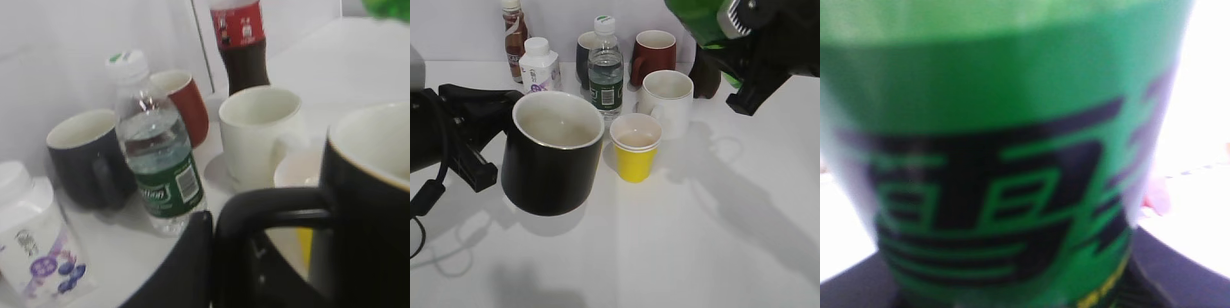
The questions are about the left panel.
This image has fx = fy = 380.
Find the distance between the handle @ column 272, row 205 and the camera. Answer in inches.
3.5 in
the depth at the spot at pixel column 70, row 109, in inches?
18.7 in
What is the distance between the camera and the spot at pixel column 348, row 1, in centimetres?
80.6 cm
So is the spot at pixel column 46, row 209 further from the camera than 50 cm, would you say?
no
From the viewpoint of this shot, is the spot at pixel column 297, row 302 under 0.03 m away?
no
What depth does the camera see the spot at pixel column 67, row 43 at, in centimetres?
45.0 cm
